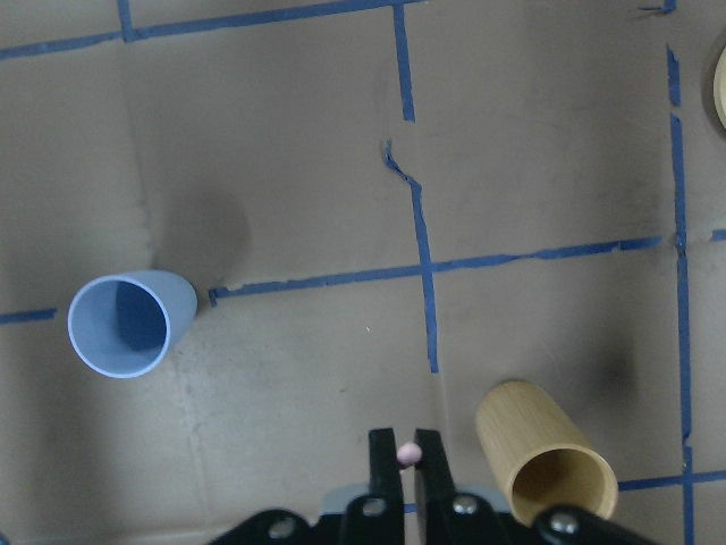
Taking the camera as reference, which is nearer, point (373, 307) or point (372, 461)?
point (372, 461)

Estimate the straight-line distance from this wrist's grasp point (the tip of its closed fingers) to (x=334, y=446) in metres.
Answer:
0.380

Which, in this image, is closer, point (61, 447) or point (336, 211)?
point (336, 211)

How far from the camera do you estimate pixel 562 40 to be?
0.458m

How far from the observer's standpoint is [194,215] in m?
0.487

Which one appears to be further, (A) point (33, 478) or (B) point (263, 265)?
(A) point (33, 478)

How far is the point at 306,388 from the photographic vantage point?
511 mm

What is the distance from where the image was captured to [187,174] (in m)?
0.482

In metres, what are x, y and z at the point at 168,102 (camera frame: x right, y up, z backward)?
(-0.182, 0.150, -0.472)

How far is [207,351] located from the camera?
0.507 meters

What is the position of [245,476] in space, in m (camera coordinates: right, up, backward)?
(-0.125, -0.208, -0.526)

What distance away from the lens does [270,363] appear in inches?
19.98

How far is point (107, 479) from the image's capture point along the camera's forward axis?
0.529 metres

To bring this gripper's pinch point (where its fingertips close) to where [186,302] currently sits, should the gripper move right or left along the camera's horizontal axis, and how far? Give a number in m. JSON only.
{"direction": "left", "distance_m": 0.170}

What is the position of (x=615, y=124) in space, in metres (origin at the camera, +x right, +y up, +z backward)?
(0.219, 0.129, -0.467)

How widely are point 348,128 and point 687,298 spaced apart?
0.353 m

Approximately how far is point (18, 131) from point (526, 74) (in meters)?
0.464

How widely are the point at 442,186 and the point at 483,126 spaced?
6.4cm

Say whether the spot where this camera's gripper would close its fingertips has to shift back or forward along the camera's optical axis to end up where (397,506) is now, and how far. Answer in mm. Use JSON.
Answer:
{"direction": "back", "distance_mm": 46}

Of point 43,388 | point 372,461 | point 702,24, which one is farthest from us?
point 43,388

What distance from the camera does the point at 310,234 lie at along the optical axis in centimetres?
48.8

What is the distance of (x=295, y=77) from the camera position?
0.467 meters

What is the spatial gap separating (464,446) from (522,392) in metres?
0.088

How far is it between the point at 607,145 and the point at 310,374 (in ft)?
1.137

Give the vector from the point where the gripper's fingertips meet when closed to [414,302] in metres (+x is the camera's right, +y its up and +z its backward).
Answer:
(0.031, 0.028, -0.336)

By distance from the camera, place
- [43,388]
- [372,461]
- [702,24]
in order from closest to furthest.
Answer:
[372,461], [702,24], [43,388]

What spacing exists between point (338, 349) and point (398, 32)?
293 mm
